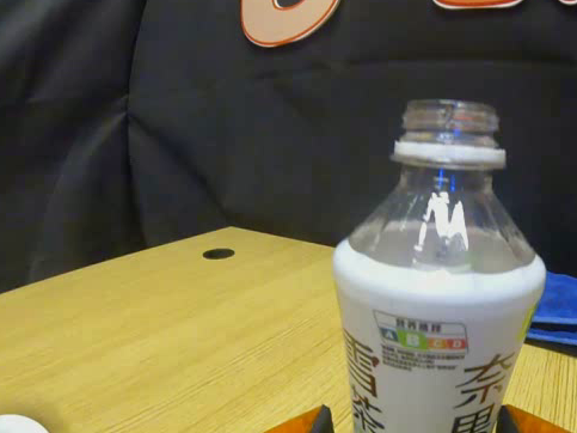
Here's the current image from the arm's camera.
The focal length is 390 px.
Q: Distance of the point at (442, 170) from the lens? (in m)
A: 0.09
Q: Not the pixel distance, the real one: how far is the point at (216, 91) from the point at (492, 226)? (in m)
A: 0.66
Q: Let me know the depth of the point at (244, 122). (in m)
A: 0.63
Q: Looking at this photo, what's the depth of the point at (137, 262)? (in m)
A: 0.62
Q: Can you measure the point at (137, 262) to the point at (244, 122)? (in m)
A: 0.32
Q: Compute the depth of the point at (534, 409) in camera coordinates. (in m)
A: 0.18
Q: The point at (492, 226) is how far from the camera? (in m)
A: 0.08
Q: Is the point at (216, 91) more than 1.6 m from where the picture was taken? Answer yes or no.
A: no
